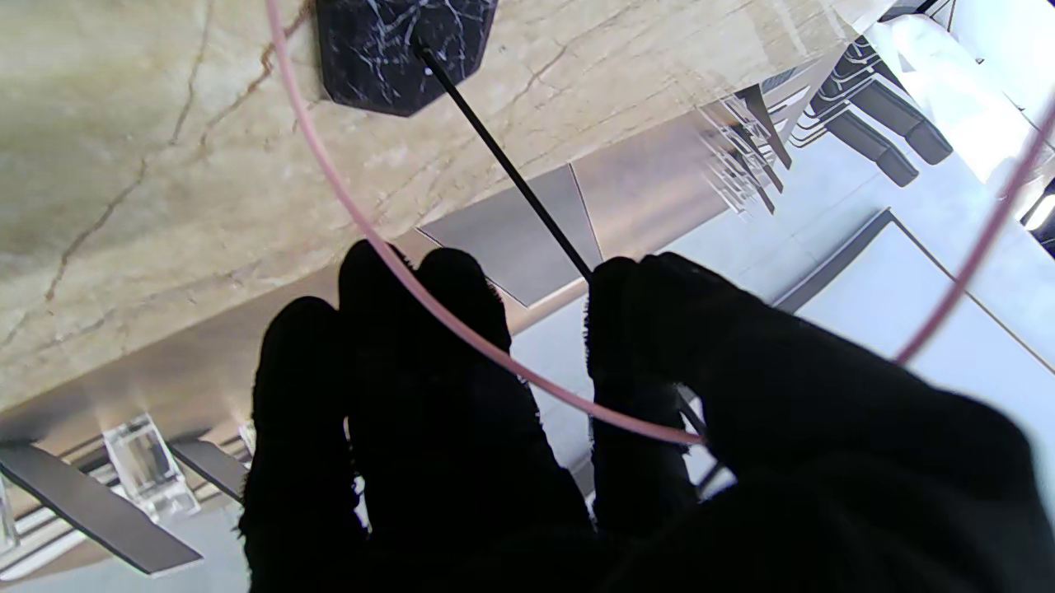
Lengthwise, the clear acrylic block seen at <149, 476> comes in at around 8.3 cm.
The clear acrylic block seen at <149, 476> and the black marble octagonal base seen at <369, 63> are 35.1 cm apart.
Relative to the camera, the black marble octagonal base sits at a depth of 21.1 cm.
